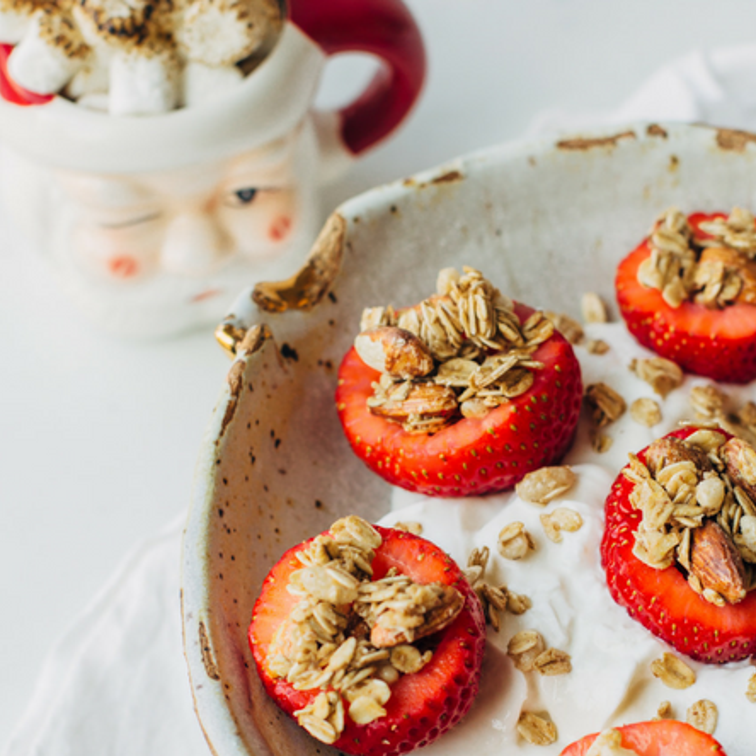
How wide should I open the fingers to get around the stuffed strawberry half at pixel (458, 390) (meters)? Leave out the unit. 0.039
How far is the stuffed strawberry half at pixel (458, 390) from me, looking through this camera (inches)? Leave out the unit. 11.5
